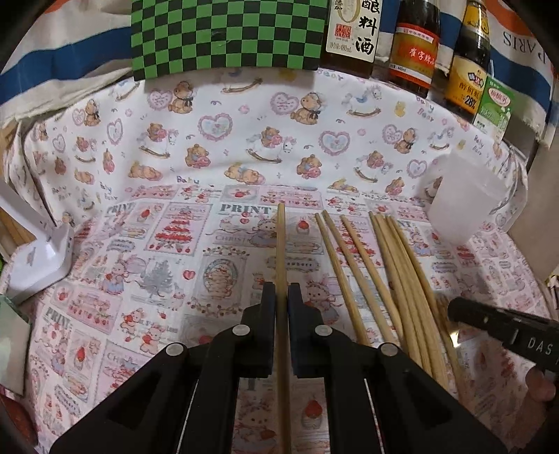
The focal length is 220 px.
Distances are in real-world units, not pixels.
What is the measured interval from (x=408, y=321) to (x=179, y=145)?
28.6cm

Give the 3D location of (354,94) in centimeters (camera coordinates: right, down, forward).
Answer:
(7.9, -14.5, 18.0)

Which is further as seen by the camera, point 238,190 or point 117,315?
point 238,190

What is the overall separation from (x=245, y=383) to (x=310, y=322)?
0.230 ft

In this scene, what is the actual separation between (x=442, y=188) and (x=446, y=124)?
0.091m

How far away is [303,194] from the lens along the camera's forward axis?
254 millimetres

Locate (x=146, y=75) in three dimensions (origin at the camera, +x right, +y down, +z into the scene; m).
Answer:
(-0.123, -0.147, 0.131)

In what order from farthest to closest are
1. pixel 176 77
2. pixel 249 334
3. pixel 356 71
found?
pixel 356 71 > pixel 176 77 > pixel 249 334

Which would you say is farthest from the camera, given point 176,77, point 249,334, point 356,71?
point 356,71

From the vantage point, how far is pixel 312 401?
10.3 centimetres

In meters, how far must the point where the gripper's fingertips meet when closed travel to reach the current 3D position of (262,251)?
0.063

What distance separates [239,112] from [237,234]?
0.124m

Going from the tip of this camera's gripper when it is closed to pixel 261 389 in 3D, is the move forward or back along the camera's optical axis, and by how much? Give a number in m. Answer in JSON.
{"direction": "back", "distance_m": 0.023}

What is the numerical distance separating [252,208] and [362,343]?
170mm

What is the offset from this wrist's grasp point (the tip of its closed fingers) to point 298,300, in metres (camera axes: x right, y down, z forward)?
(0.010, -0.002, -0.030)

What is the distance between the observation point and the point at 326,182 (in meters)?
0.265

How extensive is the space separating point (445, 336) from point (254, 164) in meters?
0.270

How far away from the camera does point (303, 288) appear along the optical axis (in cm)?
16.4

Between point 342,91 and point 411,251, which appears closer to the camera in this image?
point 342,91

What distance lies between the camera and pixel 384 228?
0.221 meters

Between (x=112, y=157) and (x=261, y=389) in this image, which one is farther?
(x=112, y=157)

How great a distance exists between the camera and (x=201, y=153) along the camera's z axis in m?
0.222

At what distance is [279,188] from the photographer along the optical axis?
0.853ft

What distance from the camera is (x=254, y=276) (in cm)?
16.9

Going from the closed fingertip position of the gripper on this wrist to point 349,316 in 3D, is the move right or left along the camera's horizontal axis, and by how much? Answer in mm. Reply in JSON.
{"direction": "right", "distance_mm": 54}

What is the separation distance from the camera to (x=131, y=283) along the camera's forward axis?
0.488 ft

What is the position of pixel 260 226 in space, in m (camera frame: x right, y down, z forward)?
(-0.018, -0.006, 0.209)
